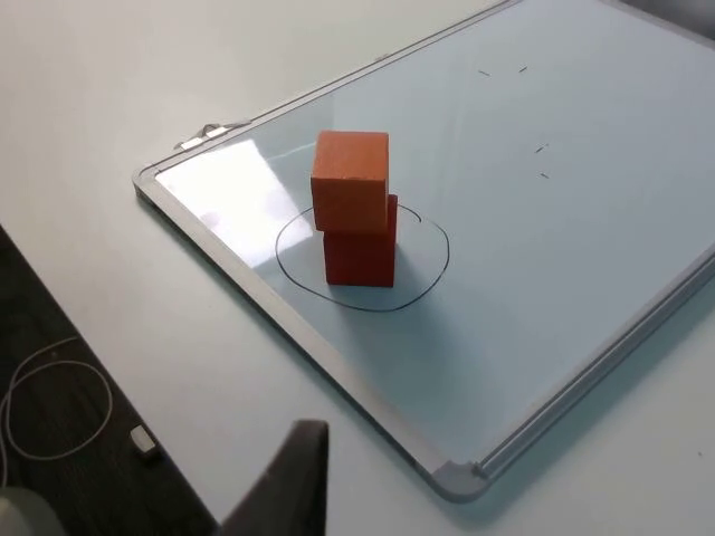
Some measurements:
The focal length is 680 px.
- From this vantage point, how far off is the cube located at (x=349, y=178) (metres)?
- 0.432 metres
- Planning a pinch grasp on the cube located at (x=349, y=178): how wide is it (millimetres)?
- 49 millimetres
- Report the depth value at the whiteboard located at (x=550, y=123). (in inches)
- 25.1 inches
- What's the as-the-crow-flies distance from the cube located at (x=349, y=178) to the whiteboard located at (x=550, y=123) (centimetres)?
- 28.8 centimetres
